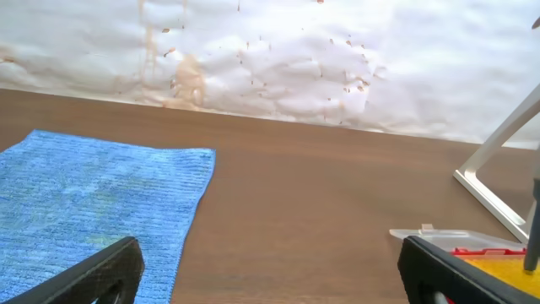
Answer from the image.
Query: Give the distance from the end effector fingertips to the tip box located at (485, 252). Report lengths in cm. Tell me briefly.
Result: Close to 28.5 cm.
Query: Give the distance from the end effector fingertips to the cloth located at (76, 203). Report lengths in cm. Tell me briefly.
Result: Close to 32.0 cm.
